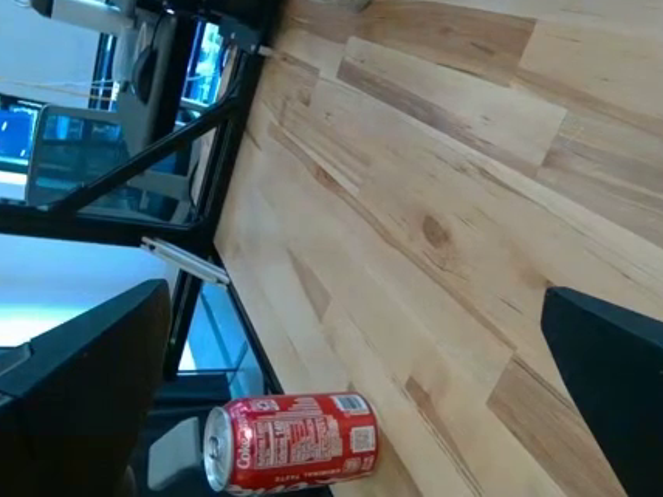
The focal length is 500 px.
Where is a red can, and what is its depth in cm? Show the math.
Pixel: (288, 443)
Opposite edges: (203, 448), (376, 440)
Apparent size = √((376 − 203)² + (448 − 440)²) = 173 px
Real size ≈ 13.0 cm
Depth = focal length × real size ÷ apparent size = 500 × 13.0 ÷ 173 = 37.6 cm
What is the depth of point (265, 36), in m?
0.688
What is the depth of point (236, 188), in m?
0.757
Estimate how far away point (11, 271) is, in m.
3.101
